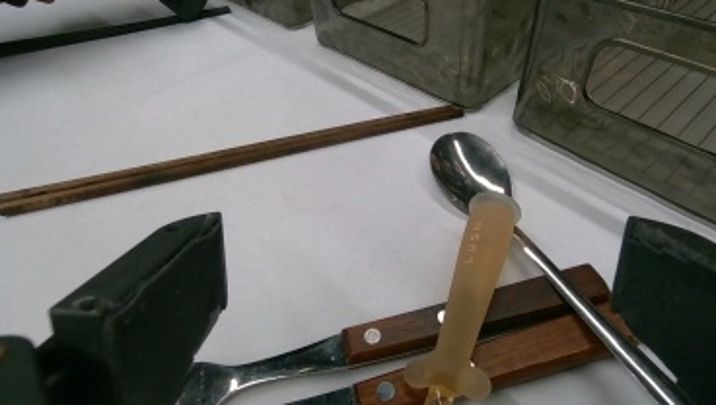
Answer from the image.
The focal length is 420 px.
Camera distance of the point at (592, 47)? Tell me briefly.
Close to 17 cm.
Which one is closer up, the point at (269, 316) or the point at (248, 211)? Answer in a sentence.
It looks like the point at (269, 316) is nearer.
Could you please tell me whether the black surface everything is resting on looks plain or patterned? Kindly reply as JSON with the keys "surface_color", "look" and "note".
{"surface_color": "white", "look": "plain", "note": "The surface is white rather than black."}
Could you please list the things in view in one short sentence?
I can see a metal spoon, two wooden-handled utensils, a translucent tan object with a handle, dark brown sticks like chopsticks, grey see-through containers and black gripper fingers.
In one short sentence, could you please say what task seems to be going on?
The gripper seems to be picking up or sorting utensils, though the exact goal isn't clear from this photo.
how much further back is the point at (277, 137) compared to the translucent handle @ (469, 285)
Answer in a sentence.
The gap is 10 cm.
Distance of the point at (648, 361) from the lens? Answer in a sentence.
I'd estimate 12 cm.
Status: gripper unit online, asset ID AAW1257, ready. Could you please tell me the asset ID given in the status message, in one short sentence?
The asset ID is AAW1257.
